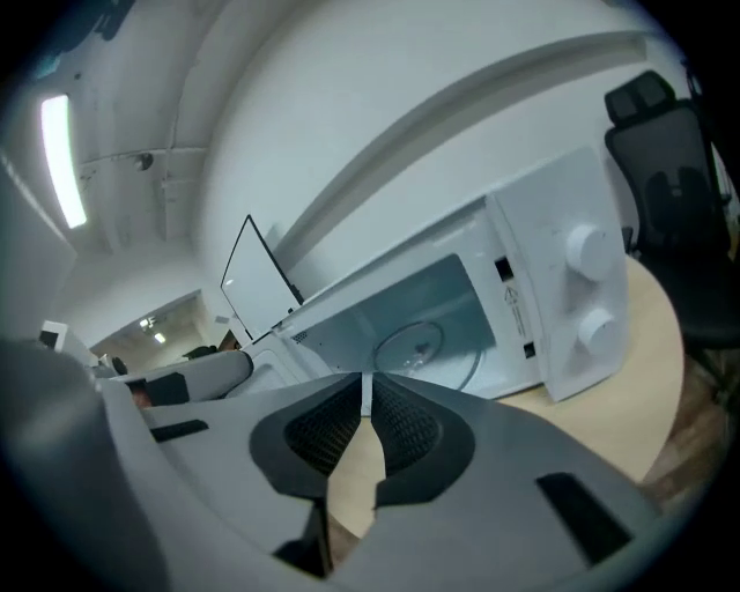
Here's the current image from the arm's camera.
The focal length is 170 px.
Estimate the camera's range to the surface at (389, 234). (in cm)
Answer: approximately 92.1 centimetres
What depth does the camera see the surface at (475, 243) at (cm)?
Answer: approximately 13.8 centimetres
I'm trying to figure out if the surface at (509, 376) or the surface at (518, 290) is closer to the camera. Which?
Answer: the surface at (518, 290)
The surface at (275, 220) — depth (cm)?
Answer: approximately 105.2 centimetres
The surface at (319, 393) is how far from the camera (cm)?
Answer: approximately 7.6 centimetres
